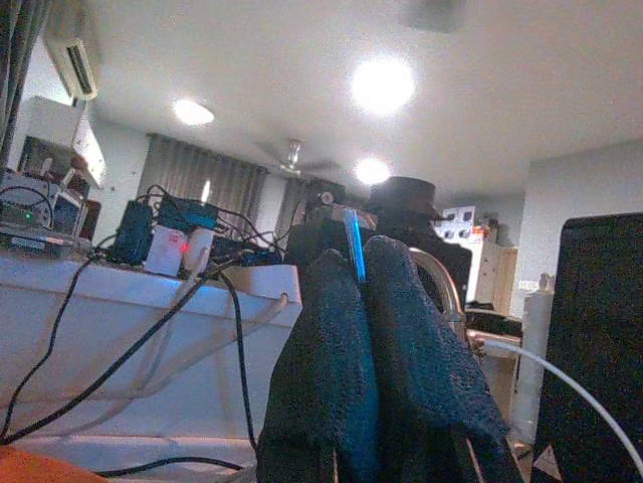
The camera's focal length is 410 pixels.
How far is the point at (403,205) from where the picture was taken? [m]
approximately 0.790 m
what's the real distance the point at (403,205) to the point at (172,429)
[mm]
approximately 540 mm
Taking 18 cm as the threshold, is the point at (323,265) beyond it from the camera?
no
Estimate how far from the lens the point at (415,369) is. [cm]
approximately 6.1 cm
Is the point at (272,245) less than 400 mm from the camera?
no
